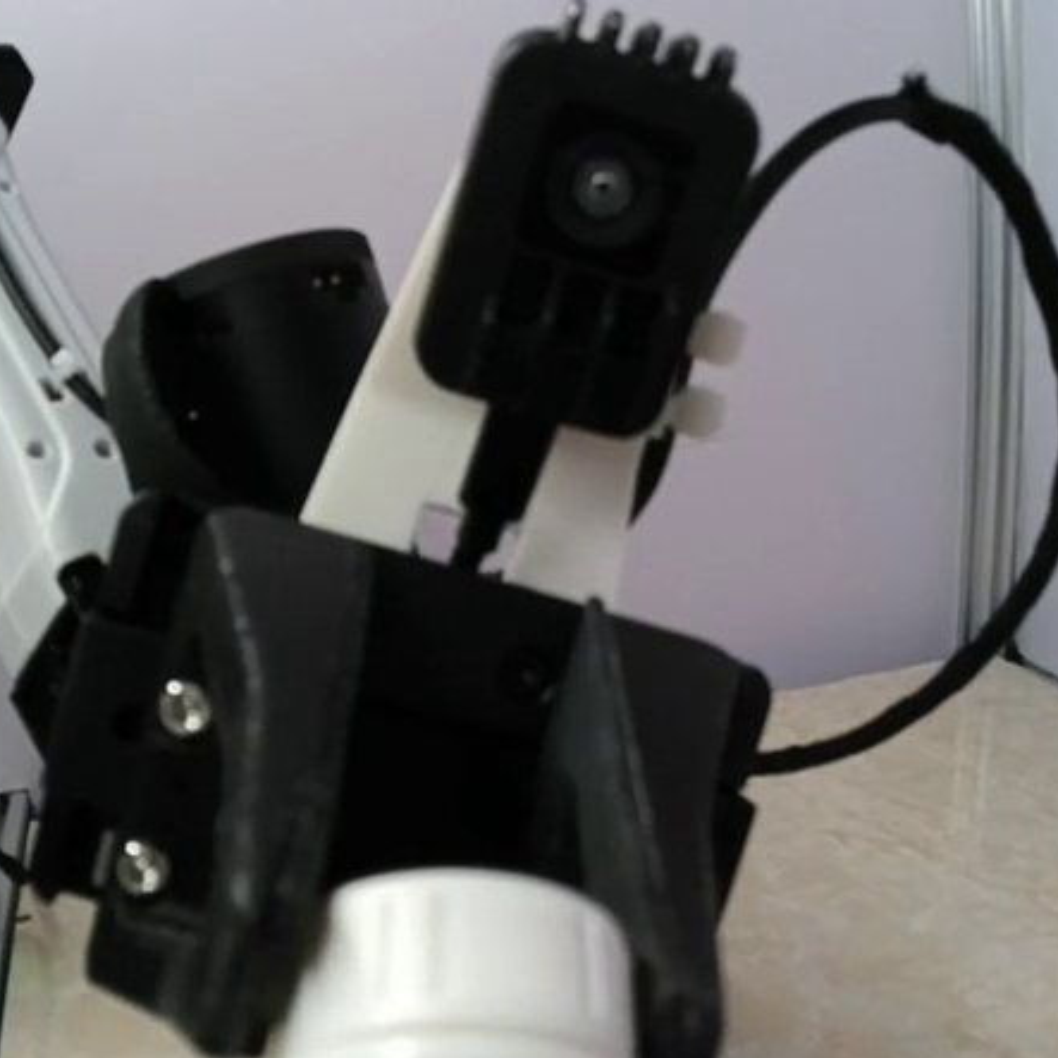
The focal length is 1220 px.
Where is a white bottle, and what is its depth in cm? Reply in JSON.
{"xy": [464, 1016], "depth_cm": 8.2}
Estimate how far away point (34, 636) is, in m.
0.296
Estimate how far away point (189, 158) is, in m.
0.711
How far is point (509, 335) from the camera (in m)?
0.161
